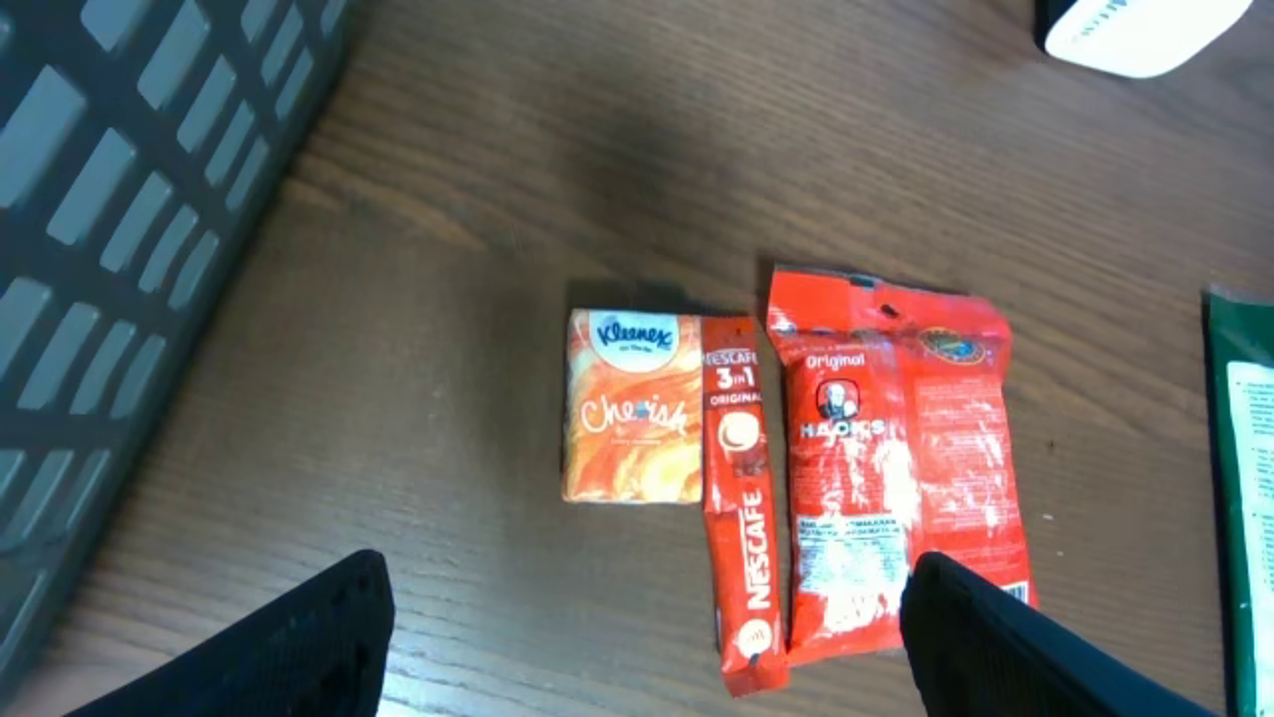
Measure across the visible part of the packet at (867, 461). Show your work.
Actual size: about 9.1 cm
Edges: (788, 467), (1009, 452)
Size in the image = sqrt((1009 - 788)^2 + (467 - 452)^2) = 222 px
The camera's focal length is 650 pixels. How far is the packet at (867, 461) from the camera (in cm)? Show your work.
Distance = focal length * actual size / size in the image = 650 * 9.1 / 222 = 26.6 cm
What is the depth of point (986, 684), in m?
0.076
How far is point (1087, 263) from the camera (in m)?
0.348
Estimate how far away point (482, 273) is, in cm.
27.4
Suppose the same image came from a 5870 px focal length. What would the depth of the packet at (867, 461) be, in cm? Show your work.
Distance = focal length * actual size / size in the image = 5870 * 9.1 / 222 = 240.6 cm
